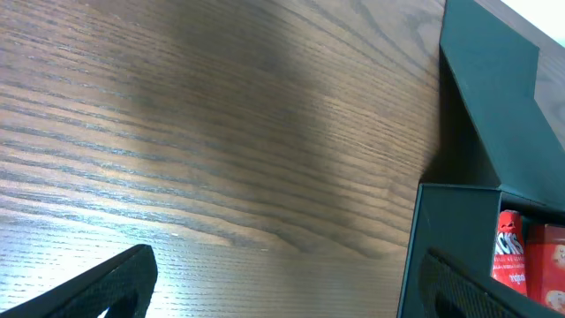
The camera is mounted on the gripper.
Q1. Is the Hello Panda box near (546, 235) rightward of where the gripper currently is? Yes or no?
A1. yes

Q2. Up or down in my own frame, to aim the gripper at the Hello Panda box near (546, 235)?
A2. down

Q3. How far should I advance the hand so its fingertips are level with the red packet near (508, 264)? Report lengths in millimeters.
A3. 140

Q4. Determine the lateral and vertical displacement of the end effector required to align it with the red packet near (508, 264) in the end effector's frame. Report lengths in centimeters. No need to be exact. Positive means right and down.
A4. (23, 15)

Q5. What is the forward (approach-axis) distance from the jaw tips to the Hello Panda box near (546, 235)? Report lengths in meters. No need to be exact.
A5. 0.16

